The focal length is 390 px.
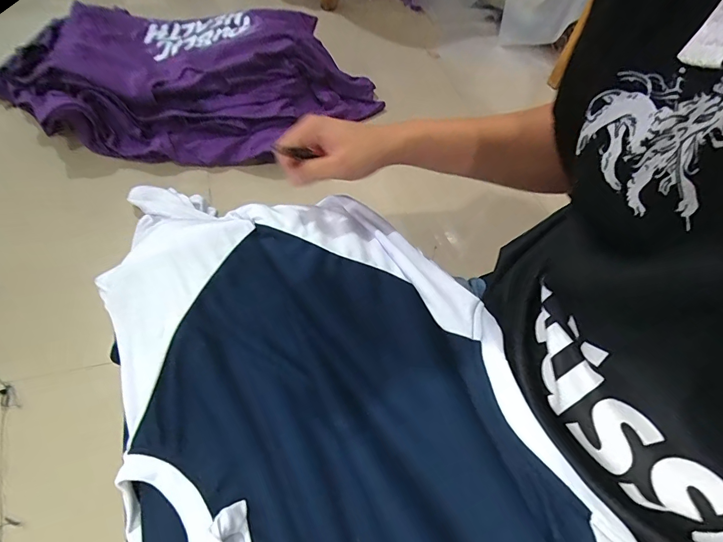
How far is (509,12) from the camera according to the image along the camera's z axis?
1.09 meters

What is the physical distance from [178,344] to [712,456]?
1.201 feet

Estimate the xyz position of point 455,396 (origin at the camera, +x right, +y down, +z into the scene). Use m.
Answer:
(0.068, 0.092, 0.287)

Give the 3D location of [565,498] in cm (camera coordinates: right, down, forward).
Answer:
(12.6, 14.2, 24.7)

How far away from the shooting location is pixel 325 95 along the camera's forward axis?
80.4 cm

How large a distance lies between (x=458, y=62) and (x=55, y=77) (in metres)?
1.03

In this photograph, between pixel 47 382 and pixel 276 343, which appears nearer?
pixel 276 343

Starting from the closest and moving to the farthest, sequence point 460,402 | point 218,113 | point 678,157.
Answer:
point 678,157 → point 460,402 → point 218,113

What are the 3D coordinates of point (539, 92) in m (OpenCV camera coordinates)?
(0.462, -0.466, 1.065)

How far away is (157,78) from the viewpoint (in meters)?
0.72

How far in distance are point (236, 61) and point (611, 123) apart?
0.71 m

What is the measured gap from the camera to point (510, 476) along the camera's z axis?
26.2 centimetres

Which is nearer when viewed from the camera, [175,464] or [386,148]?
[175,464]

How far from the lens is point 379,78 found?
1.11 metres

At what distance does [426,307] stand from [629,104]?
0.614 ft

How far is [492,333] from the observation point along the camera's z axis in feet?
1.01

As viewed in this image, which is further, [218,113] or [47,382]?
[218,113]

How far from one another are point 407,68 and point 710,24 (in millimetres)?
1110

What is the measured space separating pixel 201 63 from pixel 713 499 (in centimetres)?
89.8

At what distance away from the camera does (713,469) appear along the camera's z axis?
8.71 inches

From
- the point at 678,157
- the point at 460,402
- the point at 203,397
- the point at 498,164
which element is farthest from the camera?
the point at 498,164

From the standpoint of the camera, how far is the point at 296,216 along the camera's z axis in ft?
1.25

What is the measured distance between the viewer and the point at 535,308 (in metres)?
0.32
